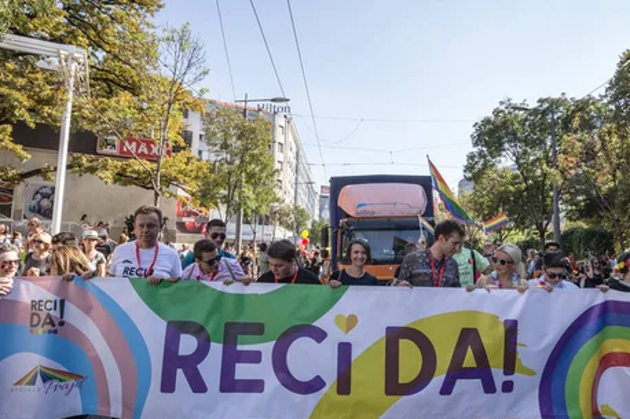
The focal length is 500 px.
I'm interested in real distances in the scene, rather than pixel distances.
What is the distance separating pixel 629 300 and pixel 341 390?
8.28ft

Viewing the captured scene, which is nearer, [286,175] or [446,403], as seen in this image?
[446,403]

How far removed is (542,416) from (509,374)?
39cm

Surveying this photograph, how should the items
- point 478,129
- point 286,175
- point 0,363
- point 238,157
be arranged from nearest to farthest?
point 0,363 < point 238,157 < point 478,129 < point 286,175

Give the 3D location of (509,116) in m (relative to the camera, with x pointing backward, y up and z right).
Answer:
(-32.14, 6.02, 12.56)

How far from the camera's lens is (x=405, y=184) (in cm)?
1182

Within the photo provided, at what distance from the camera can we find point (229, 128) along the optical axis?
25.2m

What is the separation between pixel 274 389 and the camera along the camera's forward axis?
3.79 meters

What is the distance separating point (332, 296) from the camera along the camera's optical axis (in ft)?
13.1

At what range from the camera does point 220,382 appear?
3790 mm

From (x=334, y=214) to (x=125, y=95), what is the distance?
11196mm

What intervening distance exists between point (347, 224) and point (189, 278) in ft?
25.0

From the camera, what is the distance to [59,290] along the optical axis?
3.97m

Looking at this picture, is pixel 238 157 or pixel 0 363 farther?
pixel 238 157

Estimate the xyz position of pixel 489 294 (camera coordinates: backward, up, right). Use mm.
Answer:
(-4056, -698, 1425)

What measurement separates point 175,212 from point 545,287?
30.8m

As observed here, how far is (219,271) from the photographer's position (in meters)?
4.38

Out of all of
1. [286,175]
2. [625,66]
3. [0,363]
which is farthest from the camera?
[286,175]

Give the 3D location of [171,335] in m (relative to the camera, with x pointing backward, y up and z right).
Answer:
(-3.87, -0.97, -1.09)

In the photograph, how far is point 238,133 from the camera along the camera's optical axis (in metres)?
25.1

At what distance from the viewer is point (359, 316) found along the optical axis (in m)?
3.98

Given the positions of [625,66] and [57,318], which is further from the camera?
[625,66]

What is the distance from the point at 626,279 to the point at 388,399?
8.15 ft
